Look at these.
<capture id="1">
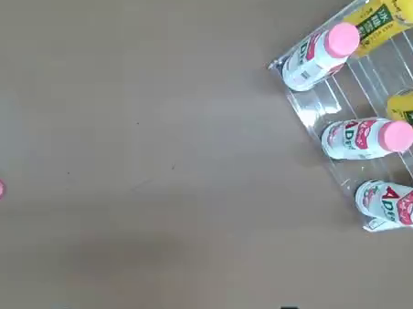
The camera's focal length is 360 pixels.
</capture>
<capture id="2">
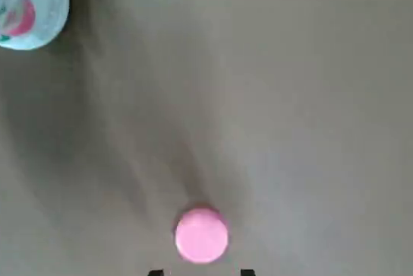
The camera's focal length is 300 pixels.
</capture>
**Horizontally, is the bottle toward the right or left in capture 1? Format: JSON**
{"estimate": "right"}

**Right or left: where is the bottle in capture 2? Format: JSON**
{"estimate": "left"}

